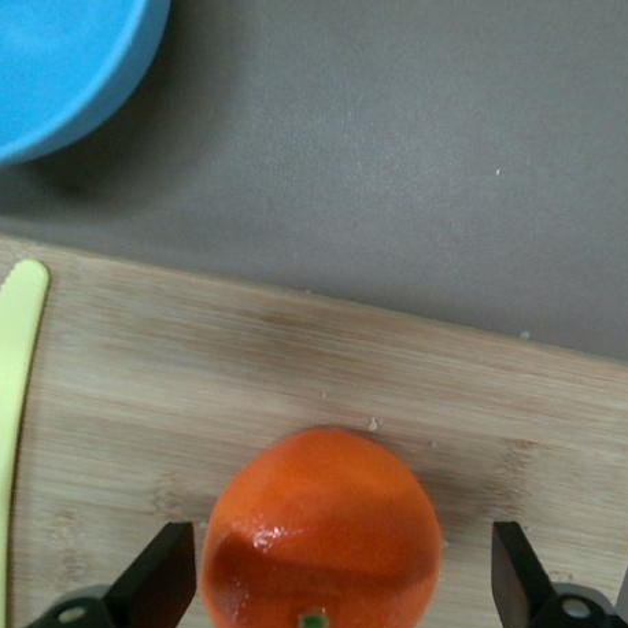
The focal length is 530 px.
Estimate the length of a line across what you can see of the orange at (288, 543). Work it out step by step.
Actual size: about 7.0 cm
Edges: (204, 543), (440, 543)
Apparent size = 440 - 204 = 236 px
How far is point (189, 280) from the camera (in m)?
0.18
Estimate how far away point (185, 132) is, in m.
0.19
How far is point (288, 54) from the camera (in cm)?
18.4
